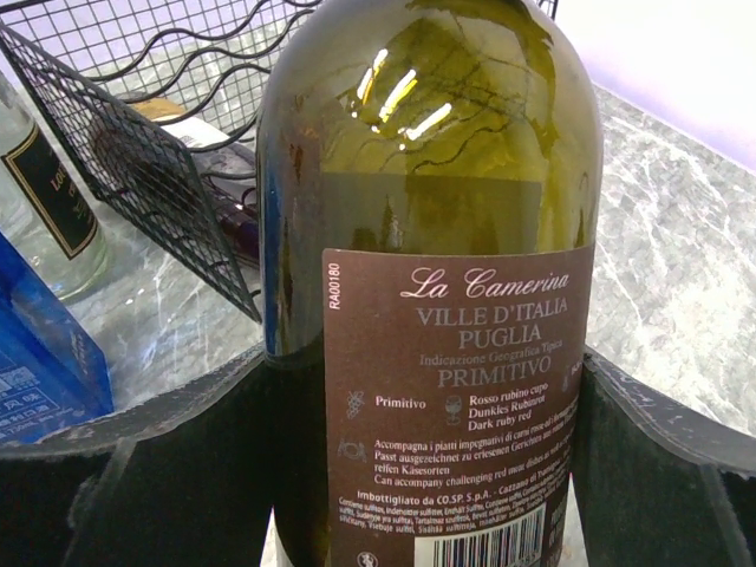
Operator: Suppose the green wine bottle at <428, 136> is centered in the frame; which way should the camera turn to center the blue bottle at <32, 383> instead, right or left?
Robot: Left.
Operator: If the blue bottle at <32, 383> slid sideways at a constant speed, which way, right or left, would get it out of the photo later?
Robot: Right.
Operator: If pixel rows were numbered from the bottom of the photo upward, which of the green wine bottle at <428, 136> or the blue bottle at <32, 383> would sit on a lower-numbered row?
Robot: The blue bottle.
